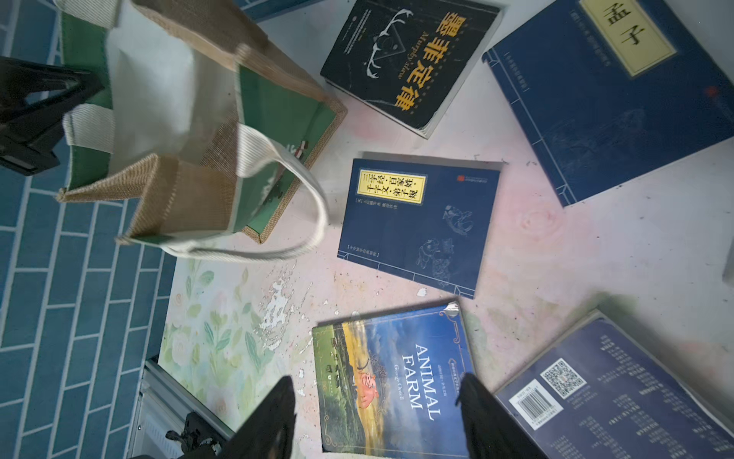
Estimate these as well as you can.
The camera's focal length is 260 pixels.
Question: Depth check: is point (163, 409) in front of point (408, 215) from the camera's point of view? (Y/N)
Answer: N

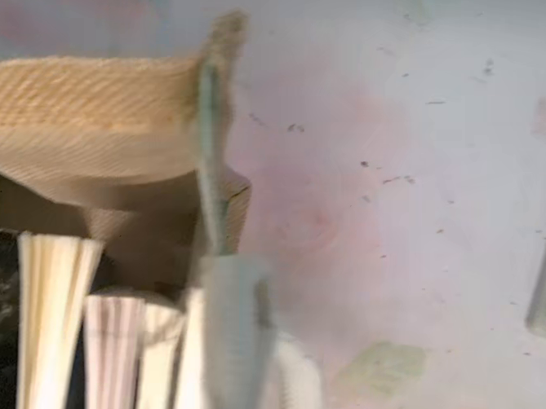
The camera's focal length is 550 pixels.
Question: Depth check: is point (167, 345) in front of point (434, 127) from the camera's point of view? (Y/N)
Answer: Y

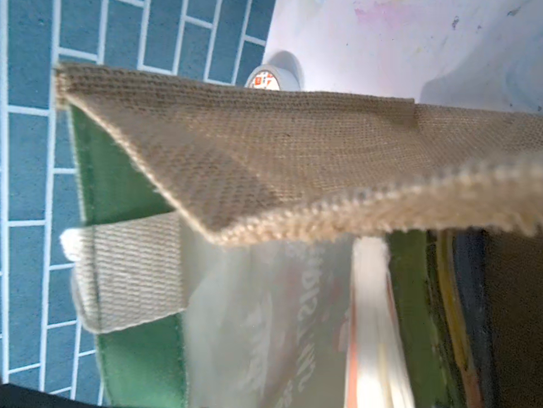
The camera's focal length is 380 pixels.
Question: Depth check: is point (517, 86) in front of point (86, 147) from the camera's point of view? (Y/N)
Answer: N

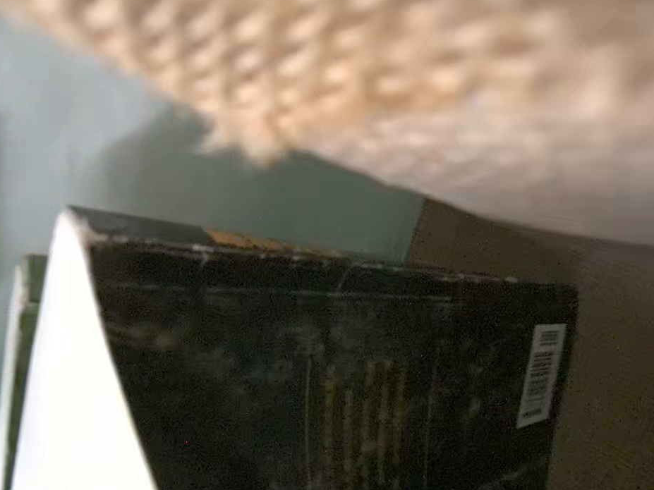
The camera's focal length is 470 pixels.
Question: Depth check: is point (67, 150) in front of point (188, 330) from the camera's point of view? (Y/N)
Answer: N

